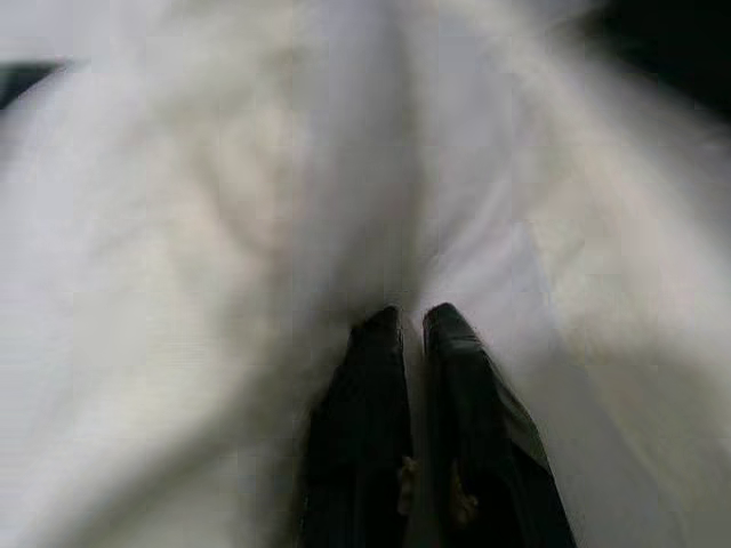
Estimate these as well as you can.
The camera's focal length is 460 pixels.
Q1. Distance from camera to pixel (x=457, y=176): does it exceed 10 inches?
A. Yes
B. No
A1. B

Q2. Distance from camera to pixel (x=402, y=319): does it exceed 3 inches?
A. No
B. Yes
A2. B

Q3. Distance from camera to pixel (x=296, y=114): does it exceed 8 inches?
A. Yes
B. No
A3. B

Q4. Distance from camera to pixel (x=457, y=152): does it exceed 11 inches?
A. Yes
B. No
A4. B

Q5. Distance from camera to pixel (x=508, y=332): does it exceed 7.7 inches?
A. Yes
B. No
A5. B

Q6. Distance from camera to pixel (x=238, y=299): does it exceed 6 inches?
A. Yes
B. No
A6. B

